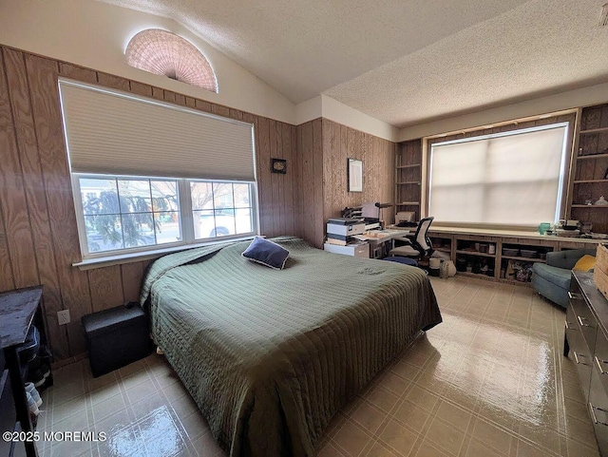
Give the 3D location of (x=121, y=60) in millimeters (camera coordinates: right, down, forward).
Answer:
(-1547, -1423, 2037)

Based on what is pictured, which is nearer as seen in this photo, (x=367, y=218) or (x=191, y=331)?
(x=191, y=331)

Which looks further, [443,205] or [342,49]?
[443,205]

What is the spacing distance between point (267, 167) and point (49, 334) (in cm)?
255

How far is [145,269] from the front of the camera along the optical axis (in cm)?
227

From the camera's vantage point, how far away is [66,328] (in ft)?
6.31

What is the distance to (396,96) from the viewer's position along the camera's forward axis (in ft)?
10.6

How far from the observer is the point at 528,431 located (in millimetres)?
1284

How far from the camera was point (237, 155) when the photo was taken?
2852mm

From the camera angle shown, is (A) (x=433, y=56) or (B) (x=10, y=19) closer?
(B) (x=10, y=19)

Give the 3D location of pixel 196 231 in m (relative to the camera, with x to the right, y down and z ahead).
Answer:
(-1.19, 0.03, 2.66)

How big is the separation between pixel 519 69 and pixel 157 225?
409cm

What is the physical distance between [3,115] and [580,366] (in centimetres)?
404

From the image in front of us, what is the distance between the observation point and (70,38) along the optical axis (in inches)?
71.8

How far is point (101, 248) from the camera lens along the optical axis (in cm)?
210

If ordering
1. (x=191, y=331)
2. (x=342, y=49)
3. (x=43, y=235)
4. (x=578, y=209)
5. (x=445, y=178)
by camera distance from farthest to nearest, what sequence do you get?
(x=445, y=178) > (x=578, y=209) > (x=342, y=49) > (x=43, y=235) > (x=191, y=331)

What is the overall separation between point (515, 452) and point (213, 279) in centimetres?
210

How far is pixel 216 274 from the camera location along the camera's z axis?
2152mm

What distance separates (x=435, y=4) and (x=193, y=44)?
2.24 metres

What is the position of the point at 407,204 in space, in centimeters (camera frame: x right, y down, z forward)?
(199, -46, 464)

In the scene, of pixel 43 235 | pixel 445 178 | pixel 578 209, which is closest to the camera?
pixel 43 235

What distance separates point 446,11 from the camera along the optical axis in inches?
74.4

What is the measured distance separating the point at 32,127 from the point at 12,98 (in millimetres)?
196
